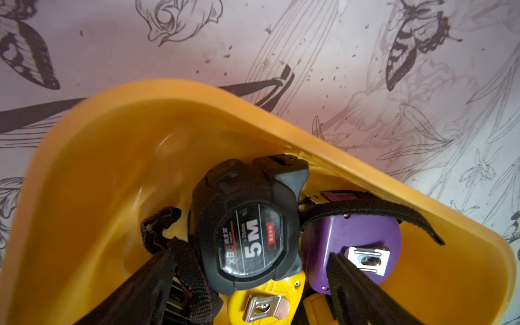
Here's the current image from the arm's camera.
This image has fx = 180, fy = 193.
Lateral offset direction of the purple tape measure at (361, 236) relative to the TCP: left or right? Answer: right
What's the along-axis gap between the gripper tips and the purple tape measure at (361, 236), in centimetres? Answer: 2.3 centimetres
